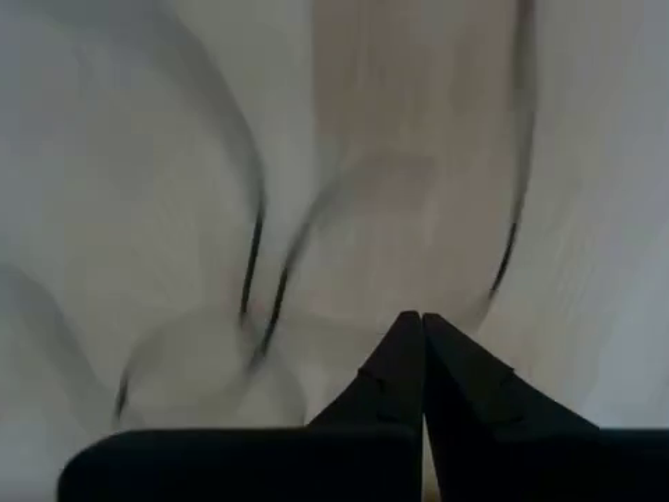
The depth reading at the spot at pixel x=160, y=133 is 14.5 cm.
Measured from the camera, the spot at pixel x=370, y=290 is 17.9 cm away.
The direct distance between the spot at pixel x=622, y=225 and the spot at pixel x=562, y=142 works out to 4.6 cm.
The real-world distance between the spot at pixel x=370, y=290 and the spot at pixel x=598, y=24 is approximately 11.6 cm.
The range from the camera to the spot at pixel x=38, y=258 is 17.1 cm.
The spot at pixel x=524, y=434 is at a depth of 5.1 cm.
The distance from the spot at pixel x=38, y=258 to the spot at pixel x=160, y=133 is 7.0 cm.
